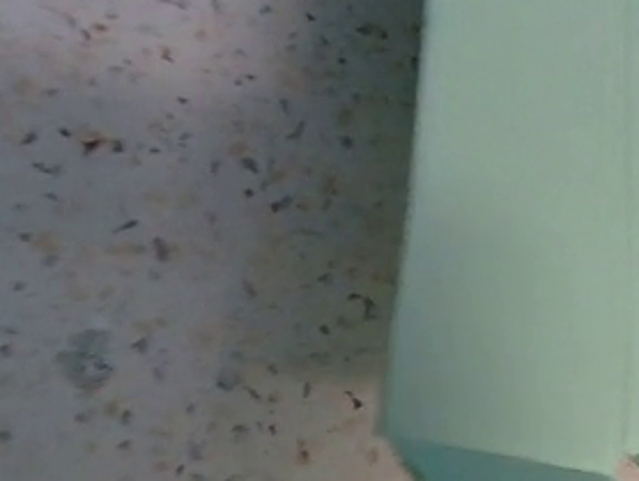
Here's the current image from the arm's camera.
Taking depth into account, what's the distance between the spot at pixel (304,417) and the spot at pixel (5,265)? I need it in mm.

51 millimetres

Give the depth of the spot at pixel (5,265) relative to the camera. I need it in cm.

12.5 centimetres

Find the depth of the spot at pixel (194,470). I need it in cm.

13.0 centimetres

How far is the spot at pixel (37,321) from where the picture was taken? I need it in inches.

4.9 inches

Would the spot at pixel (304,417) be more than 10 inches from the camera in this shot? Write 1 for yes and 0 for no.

0

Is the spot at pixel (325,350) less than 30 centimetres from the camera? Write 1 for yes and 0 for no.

1

